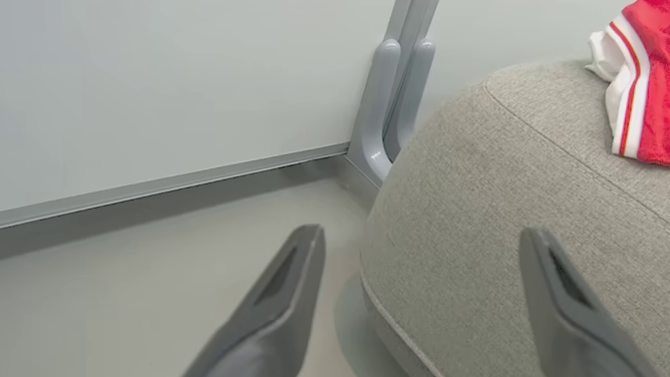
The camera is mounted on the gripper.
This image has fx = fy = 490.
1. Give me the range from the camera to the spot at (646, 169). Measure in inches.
11.3 in
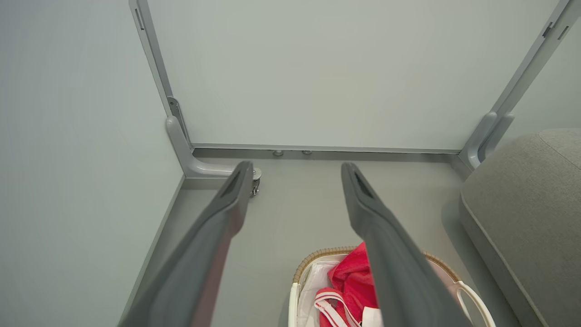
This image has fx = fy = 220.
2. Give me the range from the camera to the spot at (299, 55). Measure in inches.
21.1 in
